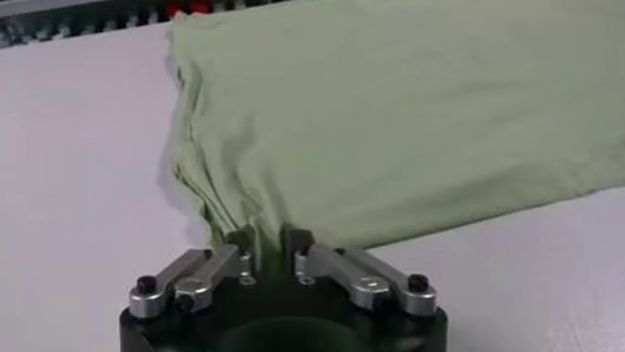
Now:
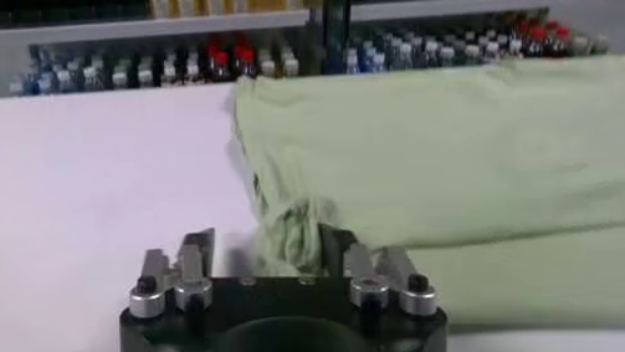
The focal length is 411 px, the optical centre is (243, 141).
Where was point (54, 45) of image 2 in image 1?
[20, 16]
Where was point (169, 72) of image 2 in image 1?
hidden
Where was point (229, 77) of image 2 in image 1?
hidden
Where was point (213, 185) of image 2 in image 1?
[155, 86]
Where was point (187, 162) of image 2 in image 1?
[136, 75]
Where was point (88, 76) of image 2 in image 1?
hidden
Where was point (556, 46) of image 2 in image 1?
out of view
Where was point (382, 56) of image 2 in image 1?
hidden
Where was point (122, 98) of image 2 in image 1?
[86, 41]
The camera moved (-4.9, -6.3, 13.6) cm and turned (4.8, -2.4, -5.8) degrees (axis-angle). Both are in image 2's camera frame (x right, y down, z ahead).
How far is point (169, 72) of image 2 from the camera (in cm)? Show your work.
Same point in image 1: hidden, so can't triangulate
Depth ≈ 118.2 cm
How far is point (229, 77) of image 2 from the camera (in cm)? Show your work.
Same point in image 1: hidden, so can't triangulate
Depth ≈ 118.8 cm
